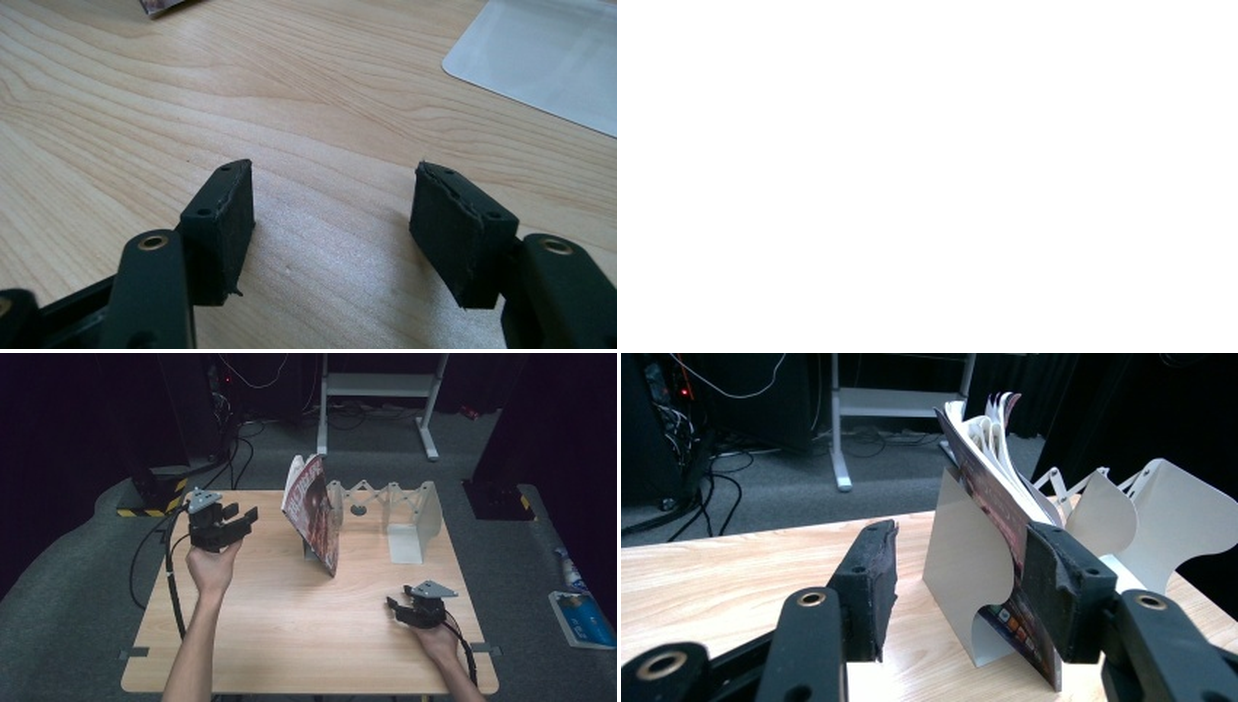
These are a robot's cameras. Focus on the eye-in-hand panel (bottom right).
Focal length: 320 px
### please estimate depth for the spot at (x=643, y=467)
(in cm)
Somewhere near 117.7 cm.

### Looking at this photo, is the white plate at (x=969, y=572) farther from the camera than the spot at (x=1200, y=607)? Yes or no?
no

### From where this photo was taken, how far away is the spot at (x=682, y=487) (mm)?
Somewhere near 1273 mm.

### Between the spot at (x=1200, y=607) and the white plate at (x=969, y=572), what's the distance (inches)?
They're about 16.0 in apart.

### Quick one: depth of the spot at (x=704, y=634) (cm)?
Roughly 32.7 cm from the viewpoint.

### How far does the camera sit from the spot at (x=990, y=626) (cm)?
The spot at (x=990, y=626) sits about 38.8 cm away.

